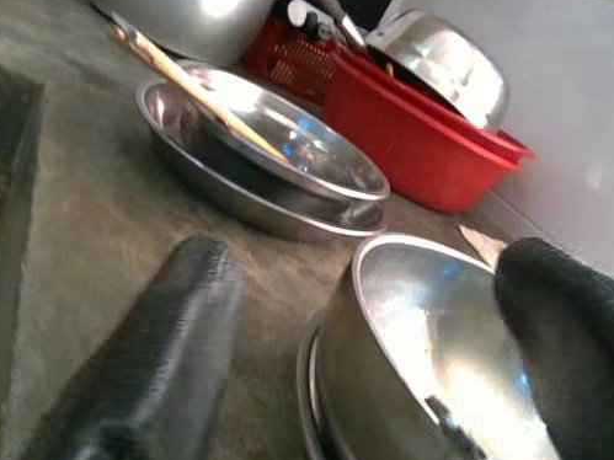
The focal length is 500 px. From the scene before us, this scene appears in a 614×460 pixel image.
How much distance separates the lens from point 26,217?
20.8cm

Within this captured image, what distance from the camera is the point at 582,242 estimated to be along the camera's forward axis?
0.598 metres

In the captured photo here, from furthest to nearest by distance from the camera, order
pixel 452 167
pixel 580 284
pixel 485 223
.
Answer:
1. pixel 485 223
2. pixel 452 167
3. pixel 580 284

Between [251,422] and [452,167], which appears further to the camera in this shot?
[452,167]

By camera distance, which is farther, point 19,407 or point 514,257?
point 19,407

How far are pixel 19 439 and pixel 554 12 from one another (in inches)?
31.78

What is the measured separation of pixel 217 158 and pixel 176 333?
213 mm

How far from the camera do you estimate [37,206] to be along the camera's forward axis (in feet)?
0.697

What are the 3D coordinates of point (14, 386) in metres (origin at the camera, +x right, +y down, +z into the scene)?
(-0.080, 0.043, 0.142)

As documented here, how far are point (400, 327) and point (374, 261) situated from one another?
1.34 inches

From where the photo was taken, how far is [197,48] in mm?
551

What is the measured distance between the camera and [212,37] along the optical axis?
0.549m

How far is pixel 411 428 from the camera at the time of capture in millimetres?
119

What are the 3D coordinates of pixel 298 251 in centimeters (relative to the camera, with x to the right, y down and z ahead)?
(-0.5, 1.3, 29.9)

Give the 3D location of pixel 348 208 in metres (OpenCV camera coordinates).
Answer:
(0.024, -0.013, 0.290)

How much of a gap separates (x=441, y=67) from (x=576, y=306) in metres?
0.508

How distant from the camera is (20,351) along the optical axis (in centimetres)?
15.2

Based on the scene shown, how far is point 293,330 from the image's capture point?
0.231m

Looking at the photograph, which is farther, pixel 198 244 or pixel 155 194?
pixel 155 194

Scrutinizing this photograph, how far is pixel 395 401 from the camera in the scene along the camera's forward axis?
123mm

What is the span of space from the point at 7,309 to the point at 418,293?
0.503ft

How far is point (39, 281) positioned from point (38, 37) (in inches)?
11.27

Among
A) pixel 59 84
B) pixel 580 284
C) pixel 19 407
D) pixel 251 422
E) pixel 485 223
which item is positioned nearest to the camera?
pixel 580 284
